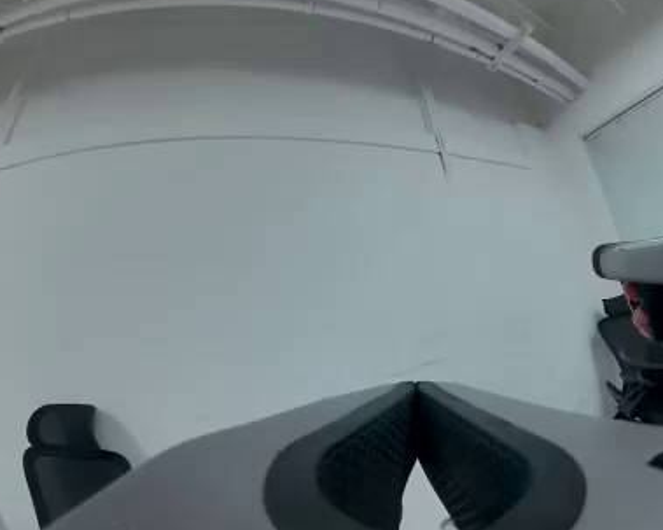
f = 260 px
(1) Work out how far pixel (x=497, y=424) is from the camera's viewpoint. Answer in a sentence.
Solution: It's roughly 60 millimetres from the lens.
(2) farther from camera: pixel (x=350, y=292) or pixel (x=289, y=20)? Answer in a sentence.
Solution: My answer is pixel (x=289, y=20).
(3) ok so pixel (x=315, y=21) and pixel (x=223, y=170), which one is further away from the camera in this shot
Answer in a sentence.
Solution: That would be pixel (x=315, y=21).
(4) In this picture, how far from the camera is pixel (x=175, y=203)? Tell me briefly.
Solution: Roughly 1002 millimetres.
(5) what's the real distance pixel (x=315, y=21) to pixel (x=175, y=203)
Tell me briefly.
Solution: Roughly 1527 millimetres.
